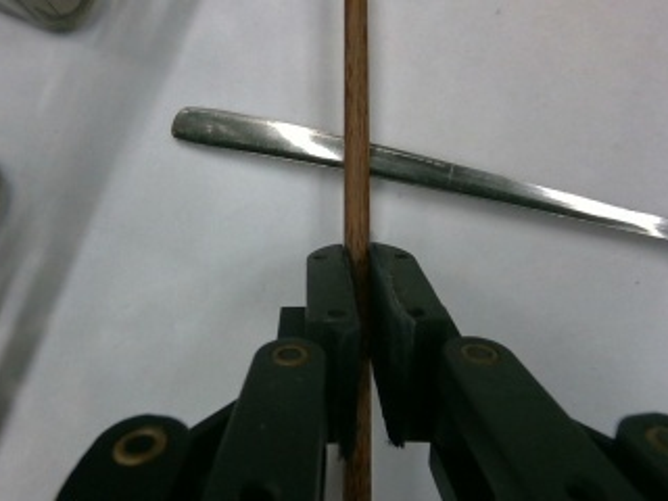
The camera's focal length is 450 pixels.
From the lens, the wooden chopstick at pixel 355,126 is about 11.4 cm away.
From the lens, the spoon at pixel 460,178 is about 11.5 cm away.
From the lens, the spot at 366,178 is about 11.4 cm away.
From the lens, the spot at 297,261 is about 11.4 cm away.
From the lens, the spot at 209,211 is about 11.5 cm away.
